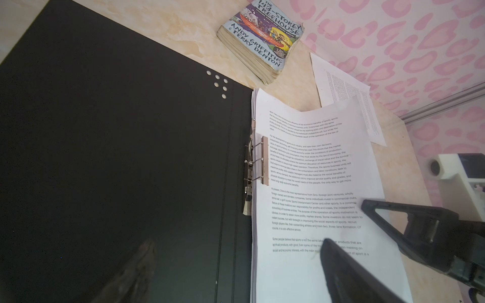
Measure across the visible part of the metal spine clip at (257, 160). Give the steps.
True span ≈ 3.5 cm
Edge pixels: (244, 160), (268, 160)
Apparent span = 268 − 244 = 24 px
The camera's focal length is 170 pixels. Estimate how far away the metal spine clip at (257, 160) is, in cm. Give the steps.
Distance from the camera = focal length × true span ÷ apparent span = 170 × 3.5 ÷ 24 = 24.8 cm
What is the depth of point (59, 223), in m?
0.14
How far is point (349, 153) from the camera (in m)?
0.30
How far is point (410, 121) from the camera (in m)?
0.69
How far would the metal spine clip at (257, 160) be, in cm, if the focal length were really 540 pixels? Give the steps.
Distance from the camera = focal length × true span ÷ apparent span = 540 × 3.5 ÷ 24 = 78.8 cm
